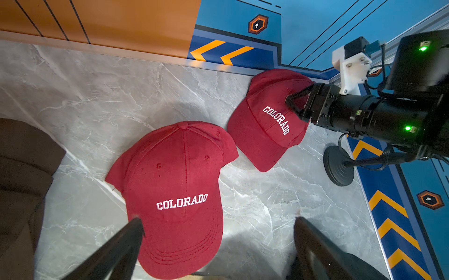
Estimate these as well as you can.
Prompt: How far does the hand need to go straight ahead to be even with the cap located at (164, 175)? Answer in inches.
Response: 4.2 inches.

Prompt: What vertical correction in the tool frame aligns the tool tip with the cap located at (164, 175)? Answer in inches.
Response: 2.1 inches down.

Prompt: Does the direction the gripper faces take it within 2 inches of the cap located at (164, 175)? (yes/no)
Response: No.

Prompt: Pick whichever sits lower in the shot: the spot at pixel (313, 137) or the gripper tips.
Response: The gripper tips.

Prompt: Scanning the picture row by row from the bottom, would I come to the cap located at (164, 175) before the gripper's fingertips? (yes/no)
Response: No.

